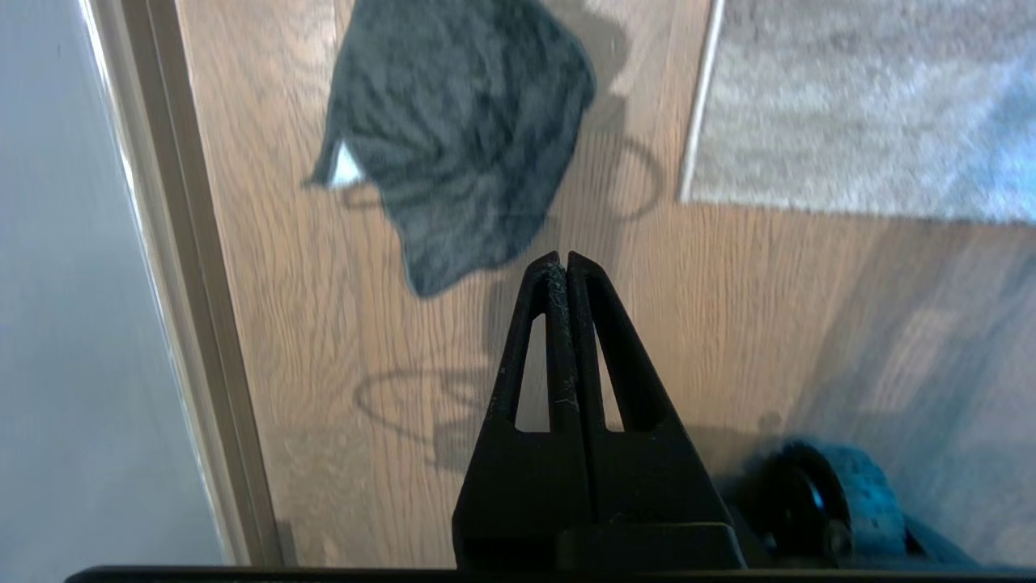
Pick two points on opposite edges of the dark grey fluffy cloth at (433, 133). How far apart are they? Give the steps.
True size ≈ 19.5 cm
Edge pixels: (330, 99), (562, 176)
Size in pixels = √((562 − 330)² + (176 − 99)²) = 244 px
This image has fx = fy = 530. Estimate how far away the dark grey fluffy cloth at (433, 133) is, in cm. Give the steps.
Depth = focal length × true size / size in pixels = 530 × 19.5 / 244 = 42.4 cm
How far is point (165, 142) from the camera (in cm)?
38.7
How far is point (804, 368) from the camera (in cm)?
54.2
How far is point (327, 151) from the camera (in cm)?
43.6
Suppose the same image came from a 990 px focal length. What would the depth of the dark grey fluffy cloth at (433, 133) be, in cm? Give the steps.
Depth = focal length × true size / size in pixels = 990 × 19.5 / 244 = 79.1 cm
